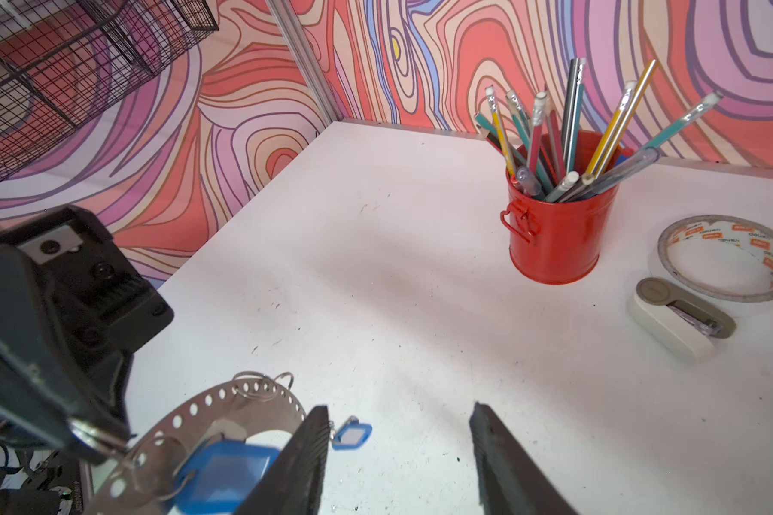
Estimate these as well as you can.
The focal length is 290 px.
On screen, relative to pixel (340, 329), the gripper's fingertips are lower.
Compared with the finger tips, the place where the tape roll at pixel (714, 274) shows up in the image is higher.
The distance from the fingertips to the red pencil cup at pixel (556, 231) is 23cm.
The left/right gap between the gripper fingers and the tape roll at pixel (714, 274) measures 30cm right.
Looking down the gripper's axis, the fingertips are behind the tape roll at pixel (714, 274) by 17cm.
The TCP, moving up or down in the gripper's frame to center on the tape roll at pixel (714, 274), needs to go 5cm down.
